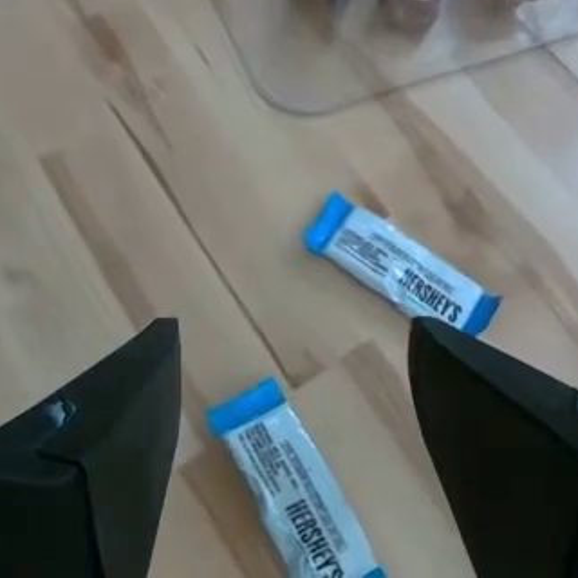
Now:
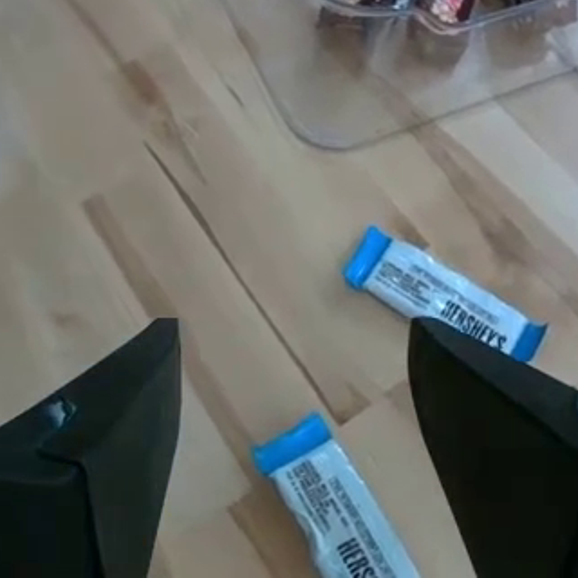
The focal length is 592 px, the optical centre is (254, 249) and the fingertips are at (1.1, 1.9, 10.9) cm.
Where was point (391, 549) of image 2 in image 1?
[339, 510]
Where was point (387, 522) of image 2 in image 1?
[336, 485]
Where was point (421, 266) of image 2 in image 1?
[382, 234]
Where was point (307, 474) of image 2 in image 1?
[259, 436]
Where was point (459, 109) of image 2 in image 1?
[427, 78]
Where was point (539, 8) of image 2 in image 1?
out of view
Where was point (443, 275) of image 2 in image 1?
[403, 244]
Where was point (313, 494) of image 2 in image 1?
[264, 455]
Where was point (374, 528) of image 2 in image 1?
[324, 490]
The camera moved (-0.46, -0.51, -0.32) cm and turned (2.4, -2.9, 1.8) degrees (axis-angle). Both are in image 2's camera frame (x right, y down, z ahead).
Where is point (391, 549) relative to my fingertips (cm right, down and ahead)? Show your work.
In image 1: (339, 510)
Lens distortion: small
Without the rotation = (339, 510) rotated by (-2.4, 2.9, -1.8) degrees = (381, 539)
Shift in x = 381 - 391 = -10 px
Pixels from centre = 381 - 254 = 127 px
Depth = (focal length * move right - pixels from centre * move ahead) / shift = (592 * (-0.46) - 127 * (-0.32)) / (-10) = (-272.32 - (-40.64)) / (-10) = -231.68 / (-10) = 23.2 cm
Right of the camera = (x - centre x) * depth / focal length = (391 - 254) * 23.2 / 592 = 5.4 cm
Down from the camera = (y - centre y) * depth / focal length = (549 - 249) * 23.2 / 592 = 11.8 cm
Offset = (right, down, depth) - fingertips = (5.4, 11.8, 23.2) - (1.1, 1.9, 10.9) = (4.3, 9.9, 12.3) cm
If I closed now, would that point be between the fingertips? no
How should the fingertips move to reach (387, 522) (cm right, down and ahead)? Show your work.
In image 1: (336, 485)
Lens distortion: small
Without the rotation = (336, 485) rotated by (-2.4, 2.9, -1.8) degrees = (377, 513)
Shift in x = 377 - 387 = -10 px
Pixels from centre = 377 - 254 = 123 px
Depth = (focal length * move right - pixels from centre * move ahead) / shift = (592 * (-0.46) - 123 * (-0.32)) / (-10) = (-272.32 - (-39.36)) / (-10) = -232.96 / (-10) = 23.3 cm
Right of the camera ~ 5.3 cm
Down from the camera ~ 10.9 cm
Offset = (right, down, depth) - fingertips = (5.3, 10.9, 23.3) - (1.1, 1.9, 10.9) = (4.2, 9.0, 12.4) cm
If I closed now, would that point be between the fingertips? no
